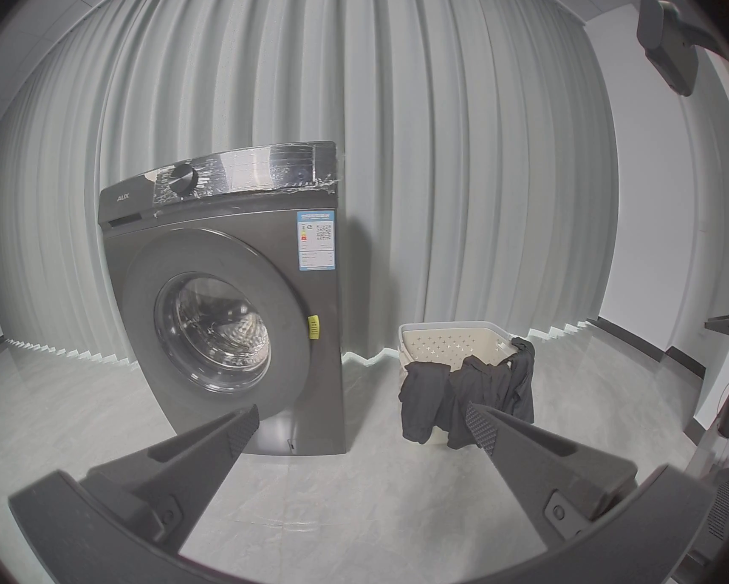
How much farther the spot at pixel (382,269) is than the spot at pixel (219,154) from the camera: 27.3 in.
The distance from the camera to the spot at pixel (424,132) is 32.6 in.
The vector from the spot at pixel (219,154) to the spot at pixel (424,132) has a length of 33.6 in.
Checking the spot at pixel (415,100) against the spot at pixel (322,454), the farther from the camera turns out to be the spot at pixel (415,100).
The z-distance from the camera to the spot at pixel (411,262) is 40.5 in.
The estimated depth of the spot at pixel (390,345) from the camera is 47.2 in.
